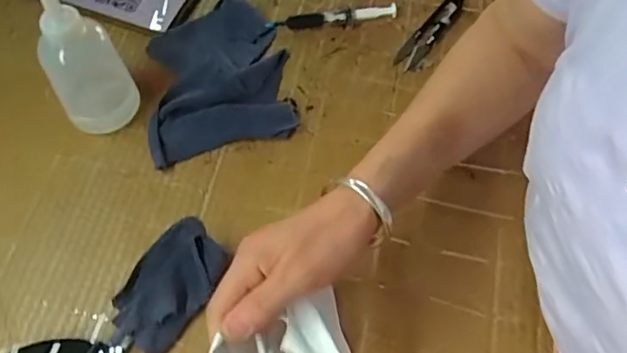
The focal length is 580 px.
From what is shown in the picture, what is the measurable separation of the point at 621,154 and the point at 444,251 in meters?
0.221

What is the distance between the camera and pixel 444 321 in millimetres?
436

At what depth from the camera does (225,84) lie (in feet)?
1.687

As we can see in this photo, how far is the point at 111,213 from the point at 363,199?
225 mm

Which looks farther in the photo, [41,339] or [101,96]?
[101,96]

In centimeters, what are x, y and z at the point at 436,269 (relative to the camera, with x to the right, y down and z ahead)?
(9.6, 7.3, 46.0)

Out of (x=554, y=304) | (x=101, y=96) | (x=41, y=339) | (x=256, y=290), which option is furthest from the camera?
(x=101, y=96)

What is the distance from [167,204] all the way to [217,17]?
191mm

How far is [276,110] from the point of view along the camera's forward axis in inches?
20.48

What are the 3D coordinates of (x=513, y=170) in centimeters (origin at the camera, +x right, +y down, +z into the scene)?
(16.7, -0.5, 49.1)

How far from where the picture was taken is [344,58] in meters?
0.555

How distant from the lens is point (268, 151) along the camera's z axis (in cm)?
50.5

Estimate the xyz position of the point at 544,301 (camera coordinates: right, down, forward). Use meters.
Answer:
(0.157, 0.085, 0.403)

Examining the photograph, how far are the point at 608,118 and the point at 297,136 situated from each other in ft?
0.942

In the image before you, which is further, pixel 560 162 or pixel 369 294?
pixel 369 294

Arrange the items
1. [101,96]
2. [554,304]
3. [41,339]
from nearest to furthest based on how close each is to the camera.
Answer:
[554,304], [41,339], [101,96]

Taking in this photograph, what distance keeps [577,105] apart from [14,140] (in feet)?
1.513

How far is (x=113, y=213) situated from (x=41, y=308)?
0.090 metres

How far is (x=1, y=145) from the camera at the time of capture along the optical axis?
1.667ft

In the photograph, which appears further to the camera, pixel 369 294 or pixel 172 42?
pixel 172 42

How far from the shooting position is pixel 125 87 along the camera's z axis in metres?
0.486

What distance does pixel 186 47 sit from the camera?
53.1cm

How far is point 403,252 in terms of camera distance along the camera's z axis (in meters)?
0.465
